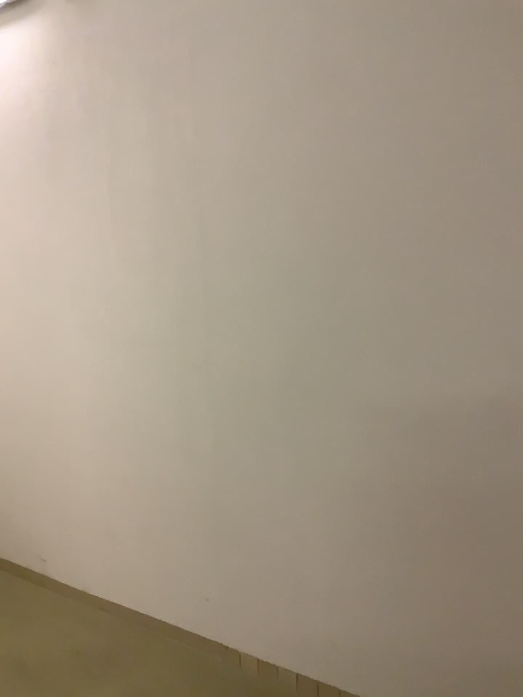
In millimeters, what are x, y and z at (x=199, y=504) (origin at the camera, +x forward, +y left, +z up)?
(2023, 213, -565)

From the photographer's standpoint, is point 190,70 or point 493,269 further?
point 190,70

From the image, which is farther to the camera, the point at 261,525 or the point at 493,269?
the point at 261,525

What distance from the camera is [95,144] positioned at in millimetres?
1989

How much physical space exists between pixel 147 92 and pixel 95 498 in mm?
1512

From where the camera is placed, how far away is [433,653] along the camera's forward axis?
1.66 metres

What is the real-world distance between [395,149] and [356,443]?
806 millimetres

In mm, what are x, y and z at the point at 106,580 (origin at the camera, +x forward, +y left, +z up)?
(2357, 623, -967)

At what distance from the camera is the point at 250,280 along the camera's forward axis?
5.78 ft

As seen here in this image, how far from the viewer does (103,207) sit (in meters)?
2.01

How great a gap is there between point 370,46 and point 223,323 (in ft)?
2.88

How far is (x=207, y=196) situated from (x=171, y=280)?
31cm

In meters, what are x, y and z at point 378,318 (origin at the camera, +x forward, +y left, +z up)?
(1.57, -0.32, 0.06)

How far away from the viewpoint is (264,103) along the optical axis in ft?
5.39

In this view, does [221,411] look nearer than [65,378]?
Yes

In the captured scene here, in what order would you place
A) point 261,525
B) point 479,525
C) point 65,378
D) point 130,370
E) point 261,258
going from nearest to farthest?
point 479,525 < point 261,258 < point 261,525 < point 130,370 < point 65,378

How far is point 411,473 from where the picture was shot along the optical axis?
160 cm

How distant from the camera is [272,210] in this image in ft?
5.52

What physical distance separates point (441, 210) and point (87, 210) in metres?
1.24

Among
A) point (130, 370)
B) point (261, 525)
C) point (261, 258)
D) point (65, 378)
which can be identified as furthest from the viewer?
point (65, 378)

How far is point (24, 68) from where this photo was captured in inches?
83.5

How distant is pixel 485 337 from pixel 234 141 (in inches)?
35.3

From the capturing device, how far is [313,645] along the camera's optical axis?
1867mm
